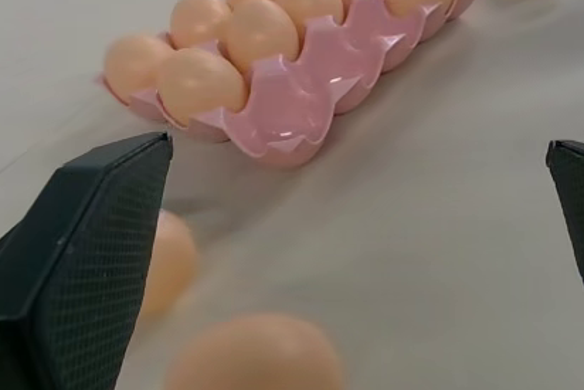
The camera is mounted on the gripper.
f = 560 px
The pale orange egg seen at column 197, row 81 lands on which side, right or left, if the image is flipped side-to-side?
right
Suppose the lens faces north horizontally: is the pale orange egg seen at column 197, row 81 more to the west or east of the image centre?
west
